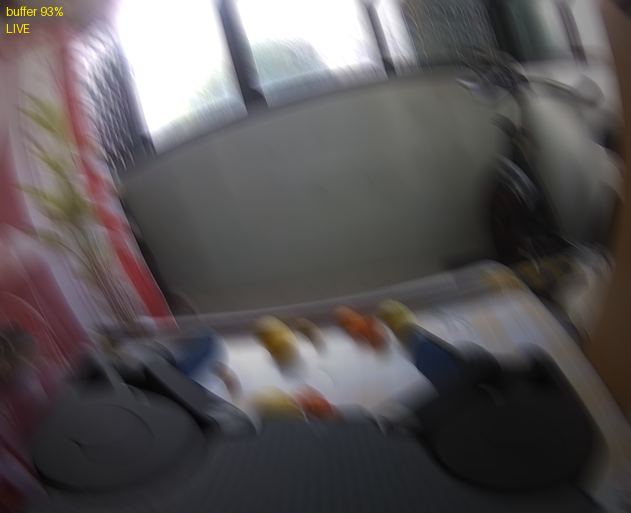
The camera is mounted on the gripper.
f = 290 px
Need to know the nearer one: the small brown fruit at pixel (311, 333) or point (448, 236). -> small brown fruit at pixel (311, 333)
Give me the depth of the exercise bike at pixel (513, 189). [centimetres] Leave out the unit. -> 95.7
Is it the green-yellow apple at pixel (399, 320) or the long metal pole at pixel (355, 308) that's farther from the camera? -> long metal pole
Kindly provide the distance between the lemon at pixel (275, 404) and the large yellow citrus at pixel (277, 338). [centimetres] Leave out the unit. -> 15.0
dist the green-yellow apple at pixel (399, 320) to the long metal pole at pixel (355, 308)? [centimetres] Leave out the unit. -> 10.4
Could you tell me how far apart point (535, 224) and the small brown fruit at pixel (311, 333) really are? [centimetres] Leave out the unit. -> 93.8
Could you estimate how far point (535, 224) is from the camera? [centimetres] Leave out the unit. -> 86.8
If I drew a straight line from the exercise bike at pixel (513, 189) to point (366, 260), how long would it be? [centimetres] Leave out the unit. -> 87.1
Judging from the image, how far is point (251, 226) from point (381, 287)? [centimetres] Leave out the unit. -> 75.8
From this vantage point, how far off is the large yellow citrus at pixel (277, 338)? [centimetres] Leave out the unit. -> 49.7
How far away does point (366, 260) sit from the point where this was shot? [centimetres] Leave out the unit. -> 161.0
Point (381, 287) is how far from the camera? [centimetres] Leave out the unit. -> 148.9
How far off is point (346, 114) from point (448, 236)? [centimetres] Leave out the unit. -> 83.7
